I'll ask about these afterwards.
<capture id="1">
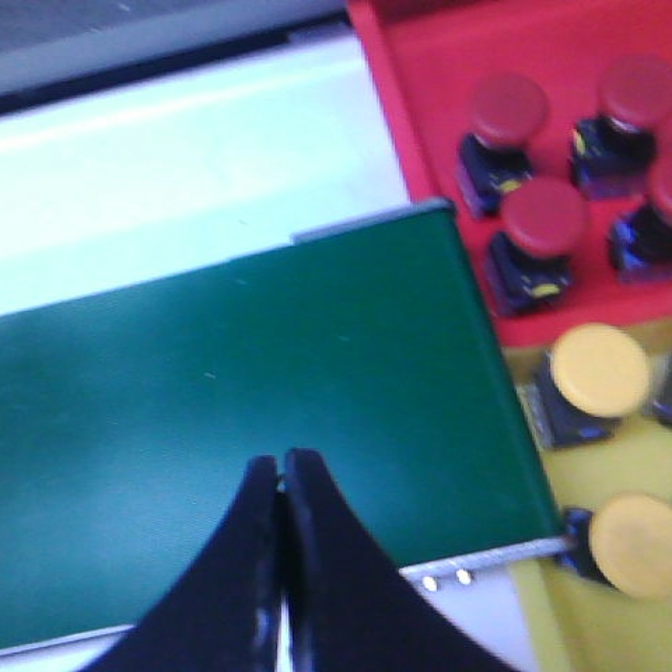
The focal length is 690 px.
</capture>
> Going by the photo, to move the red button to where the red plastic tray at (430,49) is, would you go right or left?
left
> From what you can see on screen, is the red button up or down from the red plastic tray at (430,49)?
down
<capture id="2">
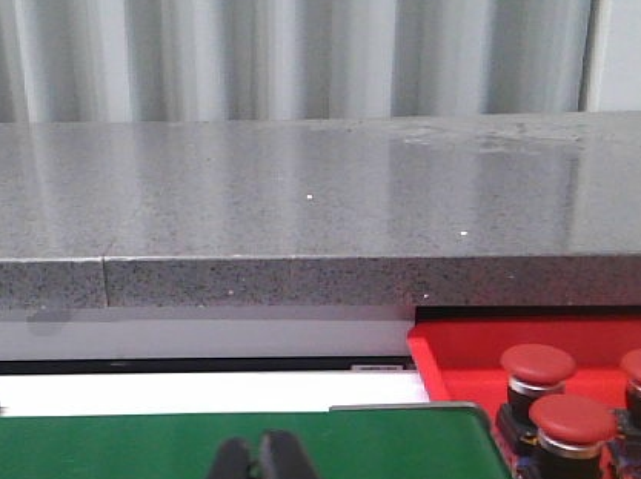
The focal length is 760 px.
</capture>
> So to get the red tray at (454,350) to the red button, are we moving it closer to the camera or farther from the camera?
closer
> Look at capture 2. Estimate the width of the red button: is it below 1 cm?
No.
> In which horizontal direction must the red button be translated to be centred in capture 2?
left
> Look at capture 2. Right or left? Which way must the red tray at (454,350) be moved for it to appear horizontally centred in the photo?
left
